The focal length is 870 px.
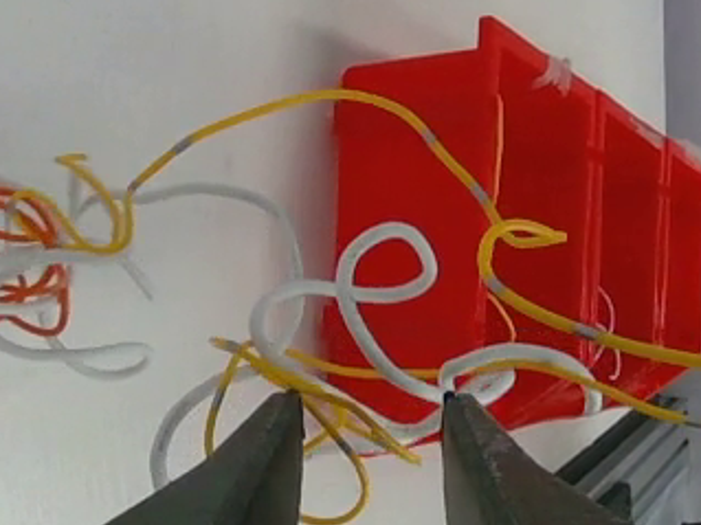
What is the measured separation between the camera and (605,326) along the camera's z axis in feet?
1.740

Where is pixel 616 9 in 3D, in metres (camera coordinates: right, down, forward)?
(0.211, -0.200, 0.687)

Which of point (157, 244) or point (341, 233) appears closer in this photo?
point (157, 244)

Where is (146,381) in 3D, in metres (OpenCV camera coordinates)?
(-0.071, 0.041, 0.300)

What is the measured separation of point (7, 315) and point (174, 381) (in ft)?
0.232

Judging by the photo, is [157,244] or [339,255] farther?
[339,255]

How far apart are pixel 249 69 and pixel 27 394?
15.2 cm

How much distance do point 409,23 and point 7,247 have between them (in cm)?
25.1

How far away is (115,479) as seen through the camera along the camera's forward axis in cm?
28.9

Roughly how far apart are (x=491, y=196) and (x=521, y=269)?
0.371 ft

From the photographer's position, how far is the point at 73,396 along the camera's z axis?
27.5 cm

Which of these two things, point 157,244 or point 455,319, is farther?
point 455,319

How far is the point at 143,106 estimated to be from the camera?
0.982 feet

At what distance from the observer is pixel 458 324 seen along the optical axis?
336 mm

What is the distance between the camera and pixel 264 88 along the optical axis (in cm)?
34.9

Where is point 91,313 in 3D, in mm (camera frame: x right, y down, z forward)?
(-84, 17, 281)

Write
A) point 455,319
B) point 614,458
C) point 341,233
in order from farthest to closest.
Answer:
point 614,458 > point 341,233 > point 455,319

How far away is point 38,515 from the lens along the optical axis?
0.264 m

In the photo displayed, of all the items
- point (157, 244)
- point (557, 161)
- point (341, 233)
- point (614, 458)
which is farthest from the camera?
point (614, 458)

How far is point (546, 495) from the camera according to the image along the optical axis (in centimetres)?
9.3

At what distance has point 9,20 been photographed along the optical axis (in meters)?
0.259

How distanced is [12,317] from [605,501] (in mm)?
533

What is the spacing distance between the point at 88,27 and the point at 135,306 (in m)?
0.092
